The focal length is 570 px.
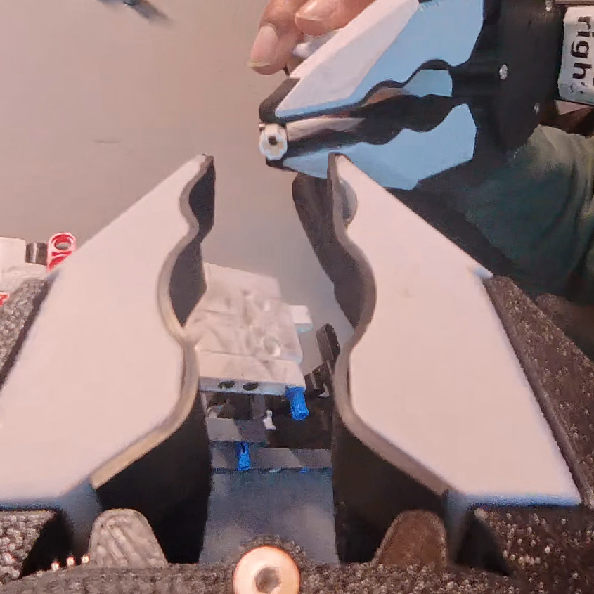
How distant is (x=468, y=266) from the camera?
9.9 cm

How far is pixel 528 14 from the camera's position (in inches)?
8.41

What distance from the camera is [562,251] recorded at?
1.371ft

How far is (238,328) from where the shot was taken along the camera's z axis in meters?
0.172

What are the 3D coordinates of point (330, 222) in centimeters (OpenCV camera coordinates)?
(2.1, -4.9, 34.5)

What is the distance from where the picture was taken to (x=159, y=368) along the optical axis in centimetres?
8.0

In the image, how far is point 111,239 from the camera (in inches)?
4.04

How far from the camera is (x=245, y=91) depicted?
1.361 feet

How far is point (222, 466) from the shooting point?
226mm

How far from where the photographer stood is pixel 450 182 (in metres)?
0.221
